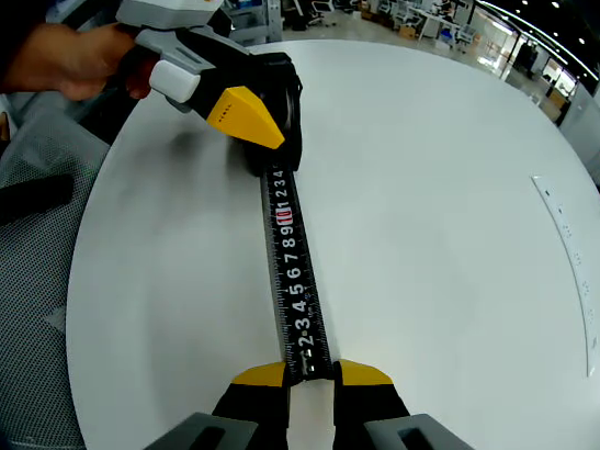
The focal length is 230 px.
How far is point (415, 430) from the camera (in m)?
0.046
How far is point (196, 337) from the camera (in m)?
0.129
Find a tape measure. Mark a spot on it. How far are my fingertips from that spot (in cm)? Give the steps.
Where the fingertips would meet: at (319, 352), depth ~ 12.5 cm
Tape measure: at (298, 310), depth ~ 11.7 cm
Forward = object depth - fingertip depth = 11.7 - 12.5 = -0.8 cm
Right of the fingertips ~ -1.1 cm
Down from the fingertips ~ -2.9 cm
Straight-line distance = sqrt(forward**2 + right**2 + down**2) = sqrt((-0.8)**2 + (-1.1)**2 + (-2.9)**2) = 3.2 cm
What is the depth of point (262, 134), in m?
0.133
